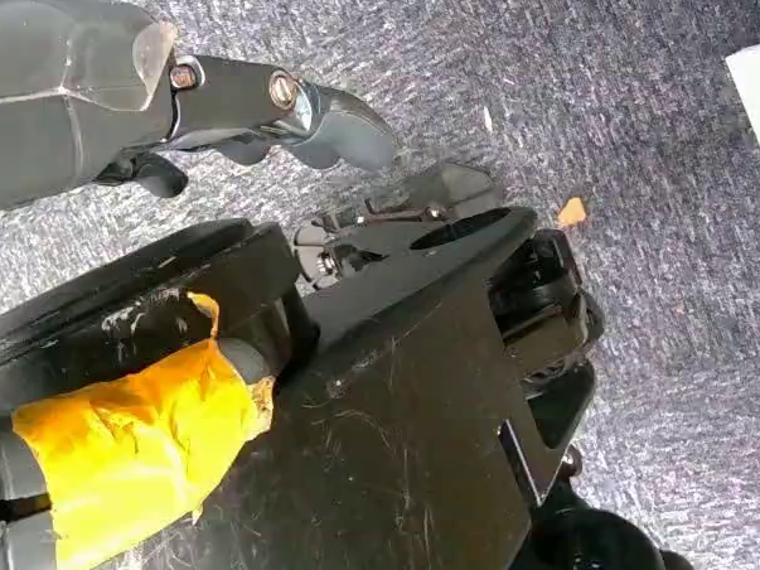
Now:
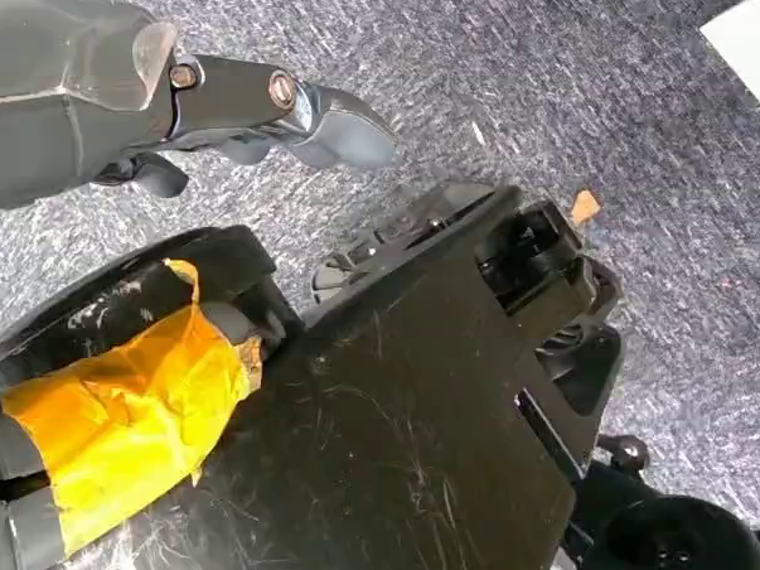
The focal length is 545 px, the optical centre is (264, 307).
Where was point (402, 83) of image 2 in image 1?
[424, 52]
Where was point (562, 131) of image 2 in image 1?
[569, 134]
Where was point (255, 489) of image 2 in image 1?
[261, 507]
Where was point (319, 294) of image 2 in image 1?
[299, 250]
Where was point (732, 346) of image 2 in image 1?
[670, 367]
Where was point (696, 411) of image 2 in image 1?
[623, 419]
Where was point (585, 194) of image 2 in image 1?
[575, 201]
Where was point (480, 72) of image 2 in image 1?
[504, 56]
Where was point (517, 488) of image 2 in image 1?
[485, 514]
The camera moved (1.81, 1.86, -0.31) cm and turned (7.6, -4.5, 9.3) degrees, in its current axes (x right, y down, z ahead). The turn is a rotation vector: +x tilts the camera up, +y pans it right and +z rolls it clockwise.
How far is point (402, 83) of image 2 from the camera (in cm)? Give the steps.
Same point in image 1: (424, 52)
Lens distortion: small
Without the rotation = (424, 52) rotated by (-7.6, 4.5, -9.3) degrees = (425, 106)
Parallax in x = 425 - 402 = 23 px
Pixels from centre = 425 - 264 = 161 px
Depth = (focal length * move right - pixels from centre * move ahead) / parallax = (545 * 1.81 - 161 * (-0.31)) / 23 = (986.45 - (-49.91)) / 23 = 1036.36 / 23 = 45.1 cm
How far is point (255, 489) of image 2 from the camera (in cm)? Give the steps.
Same point in image 1: (261, 507)
Lens distortion: small
Without the rotation = (261, 507) rotated by (-7.6, 4.5, -9.3) degrees = (346, 589)
Parallax in y = 589 - 489 = 100 px
Pixels from centre = 589 - 307 = 282 px
Depth = (focal length * move down - pixels from centre * move ahead) / parallax = (545 * 1.86 - 282 * (-0.31)) / 100 = (1013.7 - (-87.42)) / 100 = 1101.12 / 100 = 11.0 cm
